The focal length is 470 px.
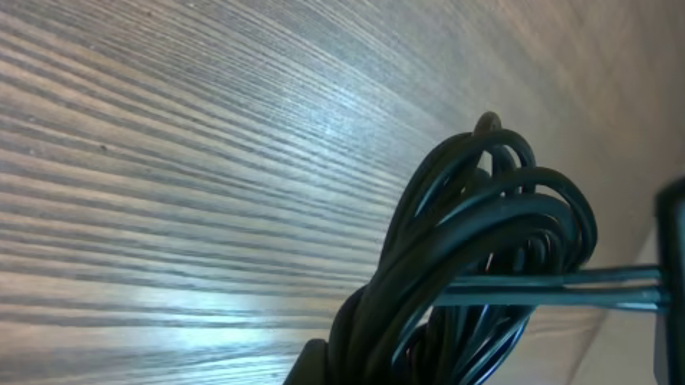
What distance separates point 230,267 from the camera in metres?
0.255

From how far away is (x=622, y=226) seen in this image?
26.67 inches

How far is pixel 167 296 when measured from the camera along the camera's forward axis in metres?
0.237

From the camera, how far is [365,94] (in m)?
0.269

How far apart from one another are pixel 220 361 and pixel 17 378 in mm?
102

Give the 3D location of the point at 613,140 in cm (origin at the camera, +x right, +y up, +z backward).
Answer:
(31.6, 6.1, -53.3)

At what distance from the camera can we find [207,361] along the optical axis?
270mm

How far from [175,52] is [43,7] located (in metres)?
0.048

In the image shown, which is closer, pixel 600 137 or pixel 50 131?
pixel 50 131

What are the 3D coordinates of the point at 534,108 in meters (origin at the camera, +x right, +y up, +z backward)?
(0.164, 0.072, -0.394)

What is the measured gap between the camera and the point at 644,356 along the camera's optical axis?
78.2 centimetres

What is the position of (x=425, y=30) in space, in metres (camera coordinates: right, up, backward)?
(0.050, 0.097, -0.280)

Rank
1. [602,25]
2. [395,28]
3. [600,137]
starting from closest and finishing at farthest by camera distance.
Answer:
[395,28] < [602,25] < [600,137]

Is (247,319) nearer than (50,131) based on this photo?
No

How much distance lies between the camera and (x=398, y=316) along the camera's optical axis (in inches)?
3.58

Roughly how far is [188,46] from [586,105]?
40.0 centimetres

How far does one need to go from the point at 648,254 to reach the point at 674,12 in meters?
0.474

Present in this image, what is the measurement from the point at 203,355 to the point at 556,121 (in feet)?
1.172

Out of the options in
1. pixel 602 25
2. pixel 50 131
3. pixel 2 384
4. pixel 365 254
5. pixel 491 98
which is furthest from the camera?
pixel 602 25

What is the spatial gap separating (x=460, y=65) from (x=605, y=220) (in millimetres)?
426

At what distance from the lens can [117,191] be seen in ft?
0.663

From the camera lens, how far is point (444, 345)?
0.122 m

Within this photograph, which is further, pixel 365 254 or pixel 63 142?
pixel 365 254
